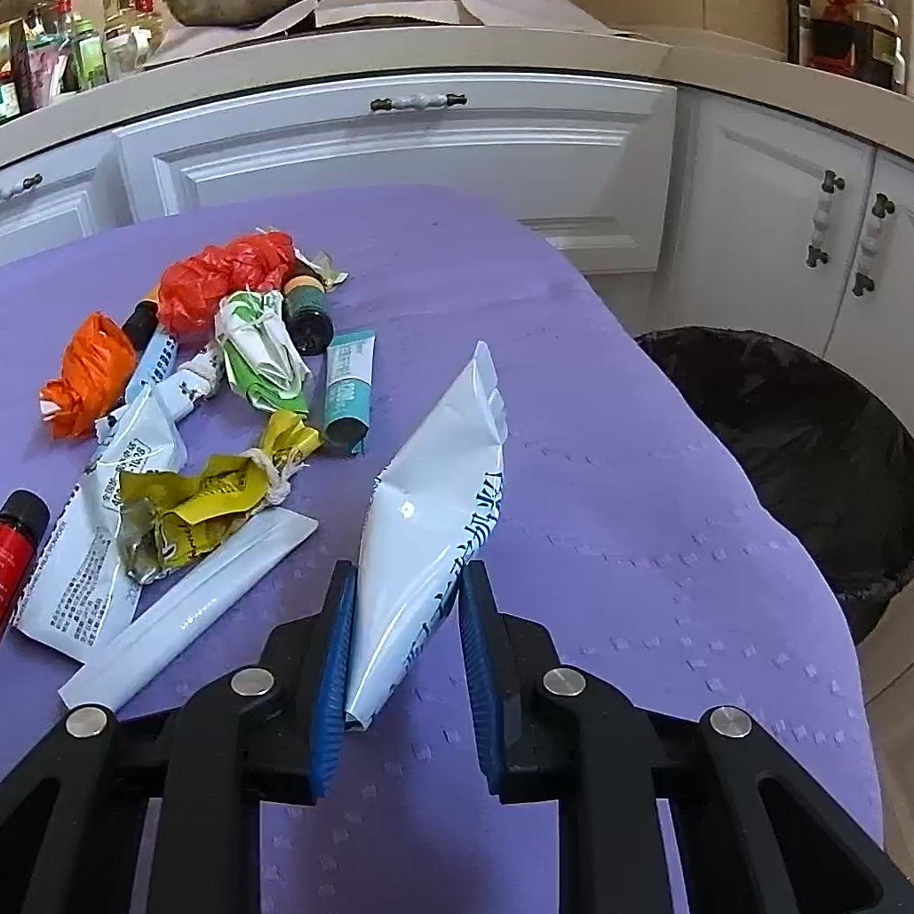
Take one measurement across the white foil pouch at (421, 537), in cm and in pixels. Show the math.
Physical size ~ 2.5 cm
Endpoints: (369, 510), (468, 562)
Size in the image = sqrt((468 - 369)**2 + (562 - 510)**2) = 112 px
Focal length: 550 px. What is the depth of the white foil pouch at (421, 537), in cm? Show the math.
Depth = focal length * physical size / size in the image = 550 * 2.5 / 112 = 12.3 cm
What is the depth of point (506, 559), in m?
0.16
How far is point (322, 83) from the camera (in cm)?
56.7
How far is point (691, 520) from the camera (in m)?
0.16
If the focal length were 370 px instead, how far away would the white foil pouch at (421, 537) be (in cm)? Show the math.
Depth = focal length * physical size / size in the image = 370 * 2.5 / 112 = 8.3 cm
